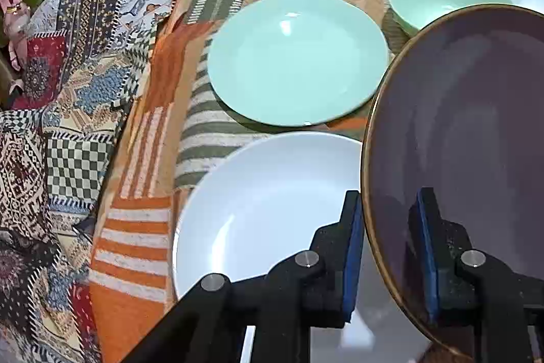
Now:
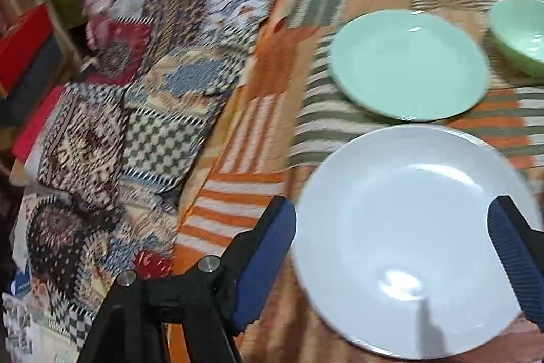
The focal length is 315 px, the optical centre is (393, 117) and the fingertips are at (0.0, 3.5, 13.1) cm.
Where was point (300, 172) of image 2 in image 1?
[181, 196]
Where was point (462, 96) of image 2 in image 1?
[357, 87]
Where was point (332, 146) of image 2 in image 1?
[208, 165]
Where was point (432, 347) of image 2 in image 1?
out of view
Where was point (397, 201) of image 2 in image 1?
[276, 224]
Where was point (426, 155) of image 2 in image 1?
[303, 168]
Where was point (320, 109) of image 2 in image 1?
[200, 122]
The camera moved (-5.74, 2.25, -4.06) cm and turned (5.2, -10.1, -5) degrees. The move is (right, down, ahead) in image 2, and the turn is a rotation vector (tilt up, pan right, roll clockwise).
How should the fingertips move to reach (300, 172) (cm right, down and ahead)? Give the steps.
Match in image 1: (181, 196)
Lens distortion: too large to triangulate
Depth by eye ≈ 27.5 cm
Right of the camera ≈ -8.5 cm
Down from the camera ≈ 5.0 cm
From the fingertips = (right, down, depth) - fingertips = (-8.5, 5.0, 27.5) - (0.0, 3.5, 13.1) = (-8.5, 1.5, 14.4) cm
If I closed now, would that point be between the fingertips? no
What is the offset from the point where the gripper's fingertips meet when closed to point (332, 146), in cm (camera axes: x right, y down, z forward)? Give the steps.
Match in image 1: (208, 165)
Lens distortion: too large to triangulate
Depth by eye ≈ 28.9 cm
Right of the camera ≈ -5.8 cm
Down from the camera ≈ 2.7 cm
From the fingertips = (right, down, depth) - fingertips = (-5.8, 2.7, 28.9) - (0.0, 3.5, 13.1) = (-5.8, -0.8, 15.8) cm
If I closed now, would that point be between the fingertips? no
